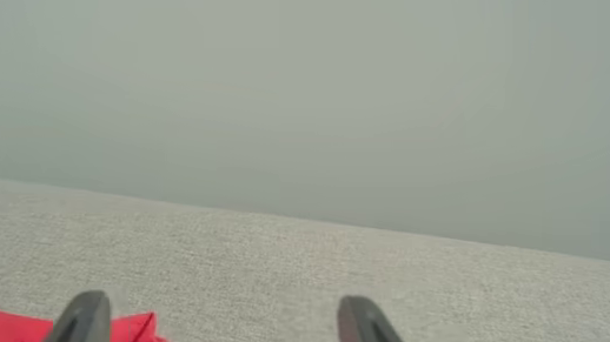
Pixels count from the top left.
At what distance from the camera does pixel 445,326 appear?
12.8 inches
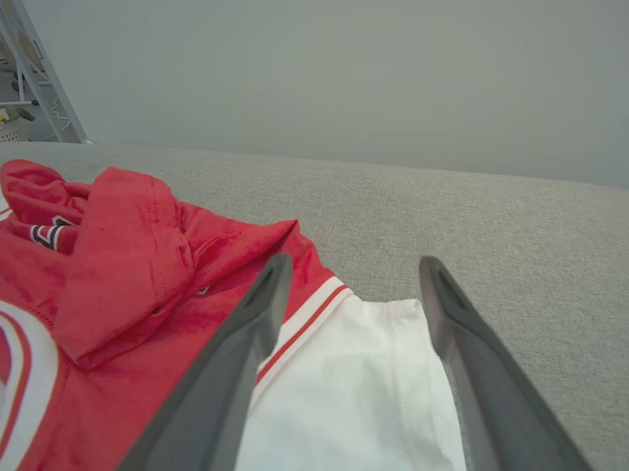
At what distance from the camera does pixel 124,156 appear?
16.5 inches
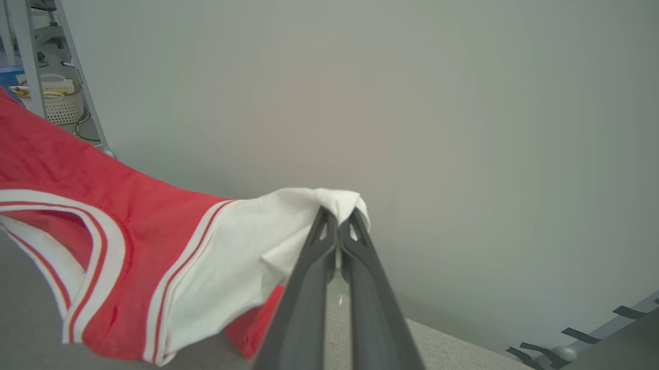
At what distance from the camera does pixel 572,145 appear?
11.6 inches
